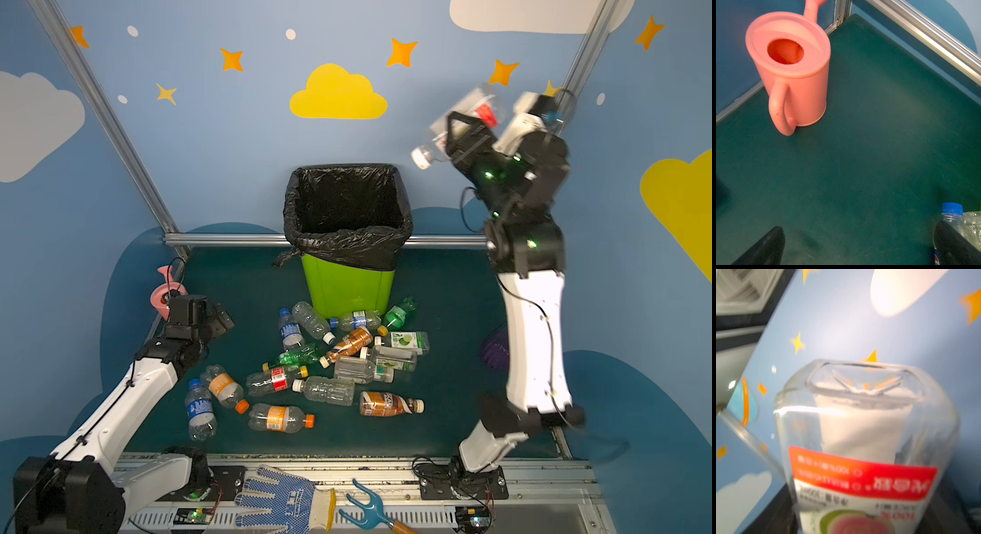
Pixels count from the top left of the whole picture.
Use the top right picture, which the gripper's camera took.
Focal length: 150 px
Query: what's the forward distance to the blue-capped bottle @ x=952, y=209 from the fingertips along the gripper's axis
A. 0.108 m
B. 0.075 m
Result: A. 0.108 m
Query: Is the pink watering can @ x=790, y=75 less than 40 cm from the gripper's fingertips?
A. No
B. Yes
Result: B. Yes
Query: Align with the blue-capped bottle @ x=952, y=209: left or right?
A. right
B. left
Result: A. right
